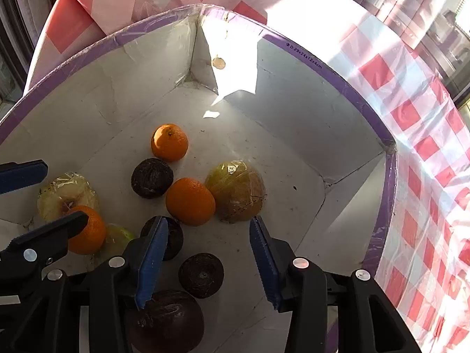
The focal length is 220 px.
| estimated width of the smaller orange at pixel (169,142) (centimetres) | 3.9 |
| more remote of the largest at pixel (168,325) and the wrapped yellow-green fruit at pixel (236,190) | wrapped yellow-green fruit |
